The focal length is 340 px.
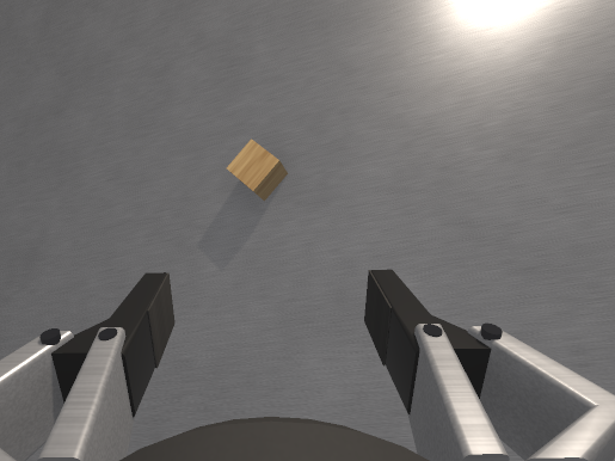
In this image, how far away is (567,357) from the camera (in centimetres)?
28.3

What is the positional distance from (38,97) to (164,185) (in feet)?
0.83

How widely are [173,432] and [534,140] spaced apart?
0.41 meters

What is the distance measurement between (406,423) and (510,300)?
12.4 cm

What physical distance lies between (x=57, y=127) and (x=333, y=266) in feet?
1.29

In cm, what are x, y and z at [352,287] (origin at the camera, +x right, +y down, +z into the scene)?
(3.7, 4.8, 31.3)

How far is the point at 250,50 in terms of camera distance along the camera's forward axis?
0.37 metres

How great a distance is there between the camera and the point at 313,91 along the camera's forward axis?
0.35 m

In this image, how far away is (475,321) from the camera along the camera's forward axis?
295 millimetres

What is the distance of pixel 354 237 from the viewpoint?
32.0 cm

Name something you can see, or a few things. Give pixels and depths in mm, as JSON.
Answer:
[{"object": "cube", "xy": [258, 170], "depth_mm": 306}]

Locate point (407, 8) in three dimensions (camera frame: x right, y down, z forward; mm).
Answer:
(100, -227, 349)

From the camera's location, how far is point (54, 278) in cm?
36.3

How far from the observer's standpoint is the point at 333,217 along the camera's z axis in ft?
1.07

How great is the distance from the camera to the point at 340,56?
1.156 feet
